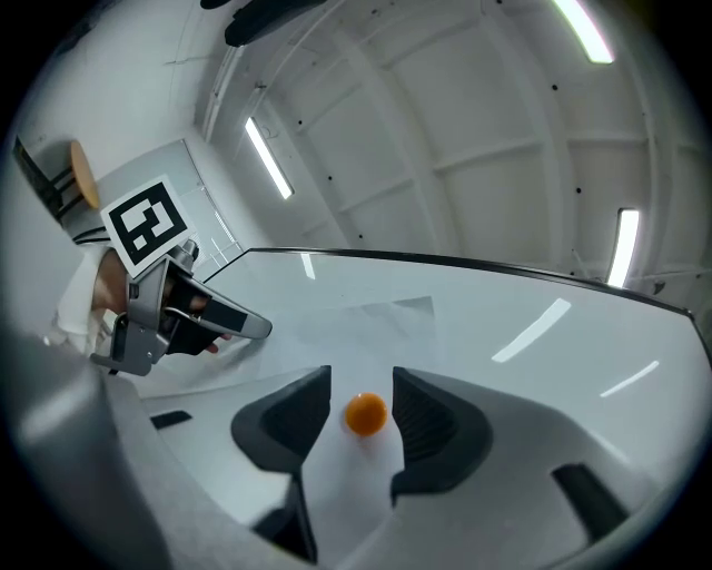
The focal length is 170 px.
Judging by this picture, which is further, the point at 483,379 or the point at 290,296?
the point at 290,296

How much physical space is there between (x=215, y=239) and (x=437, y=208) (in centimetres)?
356.5

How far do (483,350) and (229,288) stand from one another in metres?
0.47

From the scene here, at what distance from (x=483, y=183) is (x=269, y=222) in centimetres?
385.9

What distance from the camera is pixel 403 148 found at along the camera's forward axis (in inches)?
69.26

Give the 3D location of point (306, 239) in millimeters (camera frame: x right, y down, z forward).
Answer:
(-1189, -1004, 3697)

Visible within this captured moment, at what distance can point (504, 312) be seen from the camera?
0.450 ft

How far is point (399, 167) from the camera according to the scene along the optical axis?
201.3cm

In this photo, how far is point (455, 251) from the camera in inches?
92.75

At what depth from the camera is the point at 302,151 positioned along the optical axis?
92.31 inches

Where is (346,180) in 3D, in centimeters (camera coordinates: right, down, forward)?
(-19.4, -168.8, 250.7)

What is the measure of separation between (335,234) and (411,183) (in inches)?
64.52

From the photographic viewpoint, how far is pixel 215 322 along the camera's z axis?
0.14 m

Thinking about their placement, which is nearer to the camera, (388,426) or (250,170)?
(388,426)

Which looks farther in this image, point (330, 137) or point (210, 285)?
point (330, 137)

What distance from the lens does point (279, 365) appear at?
15.0 centimetres

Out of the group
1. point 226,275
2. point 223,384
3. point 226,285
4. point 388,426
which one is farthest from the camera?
point 226,275

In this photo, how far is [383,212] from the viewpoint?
2576mm

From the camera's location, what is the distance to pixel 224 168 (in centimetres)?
238.7

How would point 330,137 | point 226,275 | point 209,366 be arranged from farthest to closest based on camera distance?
point 330,137 → point 226,275 → point 209,366

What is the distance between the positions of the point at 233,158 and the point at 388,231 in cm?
331.7

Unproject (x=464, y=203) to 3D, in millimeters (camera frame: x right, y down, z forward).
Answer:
(1416, -1075, 1901)

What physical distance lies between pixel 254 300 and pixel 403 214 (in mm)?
2580
